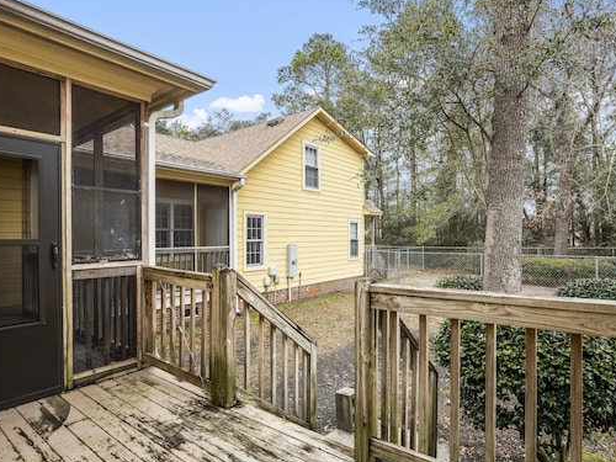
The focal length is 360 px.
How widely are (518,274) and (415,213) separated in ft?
53.7

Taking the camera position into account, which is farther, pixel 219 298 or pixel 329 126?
pixel 329 126

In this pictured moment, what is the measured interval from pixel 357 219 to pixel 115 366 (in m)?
9.94

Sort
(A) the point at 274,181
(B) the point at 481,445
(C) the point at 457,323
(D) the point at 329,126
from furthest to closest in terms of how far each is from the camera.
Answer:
(D) the point at 329,126 > (A) the point at 274,181 > (B) the point at 481,445 > (C) the point at 457,323

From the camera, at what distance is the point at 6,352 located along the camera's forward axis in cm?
265

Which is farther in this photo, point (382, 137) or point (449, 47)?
point (382, 137)

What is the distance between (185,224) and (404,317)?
16.7 feet

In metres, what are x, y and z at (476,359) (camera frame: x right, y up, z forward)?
(1.38, -1.05, 2.97)

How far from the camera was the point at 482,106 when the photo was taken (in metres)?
5.43

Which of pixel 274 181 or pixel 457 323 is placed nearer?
pixel 457 323

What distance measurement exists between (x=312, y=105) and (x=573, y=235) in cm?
1440

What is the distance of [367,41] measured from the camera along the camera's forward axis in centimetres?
579

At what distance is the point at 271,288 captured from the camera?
9051mm

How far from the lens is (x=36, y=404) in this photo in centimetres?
273

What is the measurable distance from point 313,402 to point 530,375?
6.67ft

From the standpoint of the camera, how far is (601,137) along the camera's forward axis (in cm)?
1023

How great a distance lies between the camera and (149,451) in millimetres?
2182

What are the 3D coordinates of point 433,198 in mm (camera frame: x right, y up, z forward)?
(6230, 1593, 18147)

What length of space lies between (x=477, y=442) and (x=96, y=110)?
484 cm

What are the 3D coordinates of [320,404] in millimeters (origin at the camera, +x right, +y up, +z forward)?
(146, -2020, 4146)

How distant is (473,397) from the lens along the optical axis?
9.75ft

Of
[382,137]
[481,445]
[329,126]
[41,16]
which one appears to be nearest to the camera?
[41,16]

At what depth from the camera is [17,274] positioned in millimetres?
2771
